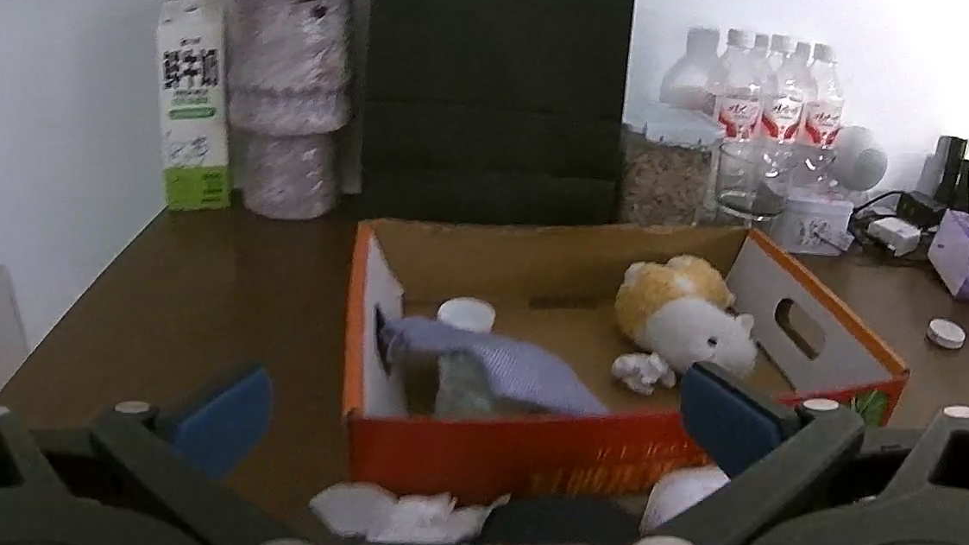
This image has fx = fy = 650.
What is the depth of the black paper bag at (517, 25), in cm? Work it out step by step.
Physical span ~ 24.8 cm
Edges: (371, 12), (630, 36)
Span in pixels = sqrt((630 - 371)**2 + (36 - 12)**2) = 260 px
Depth = focal length * physical span / span in pixels = 650 * 24.8 / 260 = 62.0 cm
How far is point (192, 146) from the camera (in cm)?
63.4
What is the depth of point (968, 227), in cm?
57.4
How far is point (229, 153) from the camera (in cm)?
66.3
